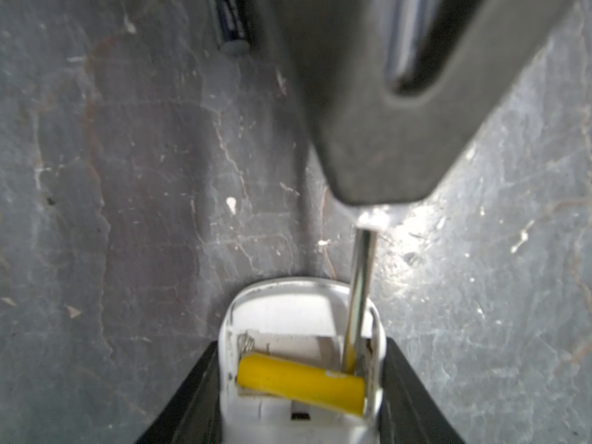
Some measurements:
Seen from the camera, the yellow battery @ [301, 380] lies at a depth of 8 centimetres.
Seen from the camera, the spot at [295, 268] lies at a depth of 9 centimetres.
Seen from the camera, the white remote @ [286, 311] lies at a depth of 8 centimetres.
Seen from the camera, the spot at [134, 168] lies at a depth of 8 centimetres.
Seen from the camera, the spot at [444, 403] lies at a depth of 11 centimetres.
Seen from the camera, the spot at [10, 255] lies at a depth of 9 centimetres.
